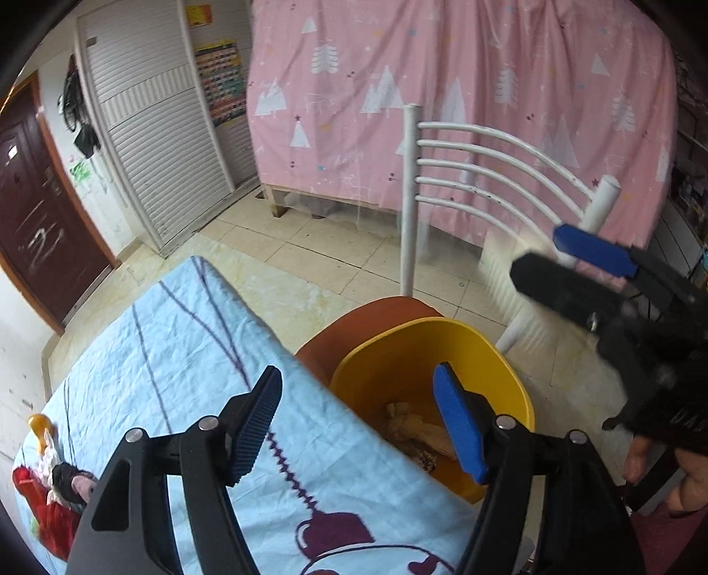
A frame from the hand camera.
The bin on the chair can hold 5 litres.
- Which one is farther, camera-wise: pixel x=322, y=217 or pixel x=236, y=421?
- Pixel x=322, y=217.
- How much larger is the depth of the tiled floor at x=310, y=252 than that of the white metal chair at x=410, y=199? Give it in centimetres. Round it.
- 92 centimetres.
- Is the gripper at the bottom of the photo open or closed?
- Open
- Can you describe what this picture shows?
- A black and blue gripper is held over a cloth-covered table in a room, with a bin on a chair beside it, a patterned curtain behind and a second gripper at the right.
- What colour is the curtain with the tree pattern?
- The curtain is pink with white trees on it.
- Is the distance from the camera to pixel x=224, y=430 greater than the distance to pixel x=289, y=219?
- No.
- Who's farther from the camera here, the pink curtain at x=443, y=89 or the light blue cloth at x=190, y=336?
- The pink curtain.
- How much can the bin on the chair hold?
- 5 litres
